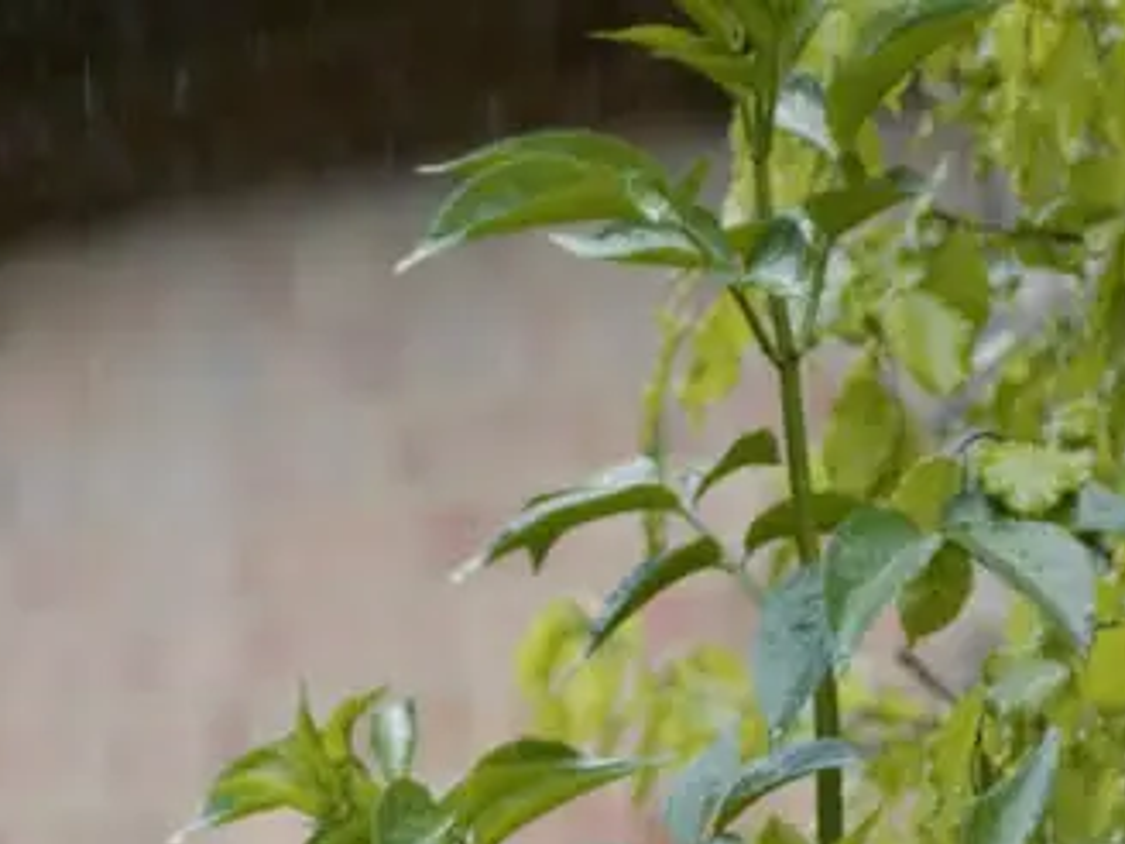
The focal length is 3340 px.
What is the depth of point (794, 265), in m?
1.204
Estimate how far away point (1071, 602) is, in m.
1.145
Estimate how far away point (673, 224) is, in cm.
121.4
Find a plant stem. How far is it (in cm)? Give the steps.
Pixel: (800, 468)
Opposite edges: (766, 104), (835, 838)
Size in the image = √((835 - 766)² + (838 - 104)²) = 737 px
True size ≈ 28.8 cm
Distance = focal length × true size / size in the image = 3340 × 28.8 / 737 = 130.5 cm
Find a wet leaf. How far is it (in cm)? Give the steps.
Pixel: (526, 787)
Opposite edges: (454, 811), (632, 763)
Size in the image = √((632 - 454)² + (811 - 763)²) = 184 px
True size ≈ 6.9 cm
Distance = focal length × true size / size in the image = 3340 × 6.9 / 184 = 125.2 cm
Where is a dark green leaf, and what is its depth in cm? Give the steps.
Pixel: (523, 204)
Opposite edges: (396, 265), (622, 180)
Size in the image = √((622 - 396)² + (265 - 180)²) = 241 px
True size ≈ 8.7 cm
Distance = focal length × true size / size in the image = 3340 × 8.7 / 241 = 120.6 cm
